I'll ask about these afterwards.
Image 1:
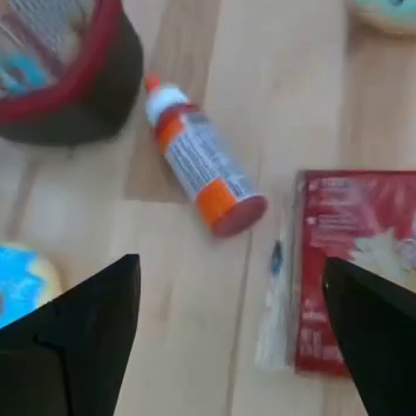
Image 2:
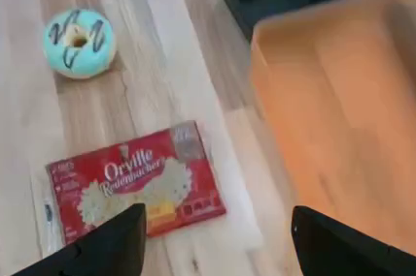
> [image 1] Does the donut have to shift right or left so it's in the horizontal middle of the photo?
Right
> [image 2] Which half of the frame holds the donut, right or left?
Left
